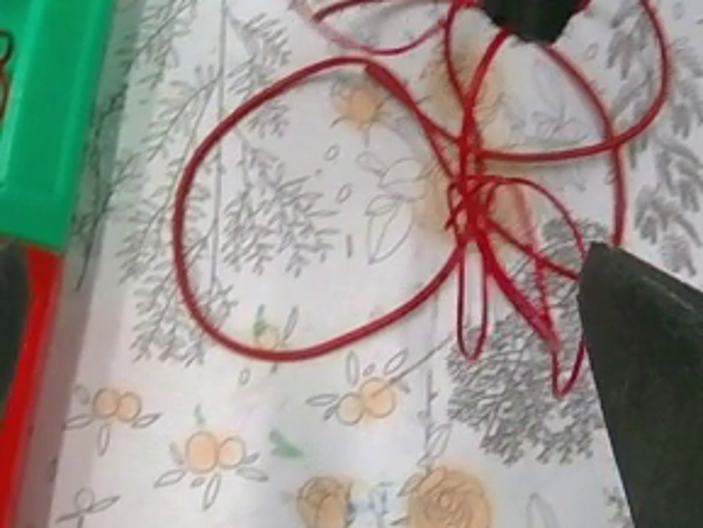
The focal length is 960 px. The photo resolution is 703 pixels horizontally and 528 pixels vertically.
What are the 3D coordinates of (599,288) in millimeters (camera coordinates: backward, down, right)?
(-145, 3, 37)

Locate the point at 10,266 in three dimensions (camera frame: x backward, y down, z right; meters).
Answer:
(-0.143, 0.000, -0.052)

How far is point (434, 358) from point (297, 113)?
0.099m

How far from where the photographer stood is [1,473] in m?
0.291

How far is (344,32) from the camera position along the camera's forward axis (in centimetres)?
34.9

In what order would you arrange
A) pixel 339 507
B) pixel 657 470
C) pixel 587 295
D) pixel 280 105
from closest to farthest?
pixel 657 470 → pixel 587 295 → pixel 339 507 → pixel 280 105

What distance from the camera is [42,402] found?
12.86 inches

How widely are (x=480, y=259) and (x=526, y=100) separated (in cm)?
6.1

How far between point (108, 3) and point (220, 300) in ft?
0.364

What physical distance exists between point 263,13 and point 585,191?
134mm

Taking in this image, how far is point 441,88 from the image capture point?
0.344m

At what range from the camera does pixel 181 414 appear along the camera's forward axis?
32.5 cm

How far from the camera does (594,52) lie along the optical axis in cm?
34.6

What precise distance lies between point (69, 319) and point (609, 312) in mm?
234

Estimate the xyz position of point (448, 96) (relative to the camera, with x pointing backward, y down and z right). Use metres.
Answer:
(-0.344, -0.061, 0.035)

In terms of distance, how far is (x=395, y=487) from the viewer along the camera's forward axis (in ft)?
1.050

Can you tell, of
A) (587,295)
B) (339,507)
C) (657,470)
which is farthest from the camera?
(339,507)

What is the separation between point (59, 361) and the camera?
329 mm

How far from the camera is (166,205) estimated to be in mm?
338

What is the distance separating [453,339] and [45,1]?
0.582 feet

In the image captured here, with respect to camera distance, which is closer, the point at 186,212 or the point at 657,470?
the point at 657,470

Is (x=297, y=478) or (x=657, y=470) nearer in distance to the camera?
(x=657, y=470)

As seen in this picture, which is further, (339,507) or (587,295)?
(339,507)
